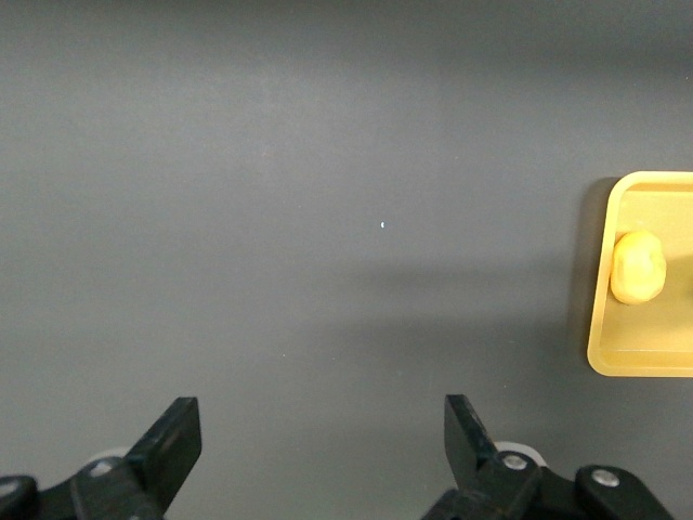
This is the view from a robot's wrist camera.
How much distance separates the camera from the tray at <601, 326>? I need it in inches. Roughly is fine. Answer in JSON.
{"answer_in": 21}
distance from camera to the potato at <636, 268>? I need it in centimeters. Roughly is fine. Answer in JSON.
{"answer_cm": 50}
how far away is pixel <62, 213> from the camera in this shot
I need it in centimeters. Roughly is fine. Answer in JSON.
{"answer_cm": 53}
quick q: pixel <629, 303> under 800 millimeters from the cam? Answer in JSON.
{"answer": true}
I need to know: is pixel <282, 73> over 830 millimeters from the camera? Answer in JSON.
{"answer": false}
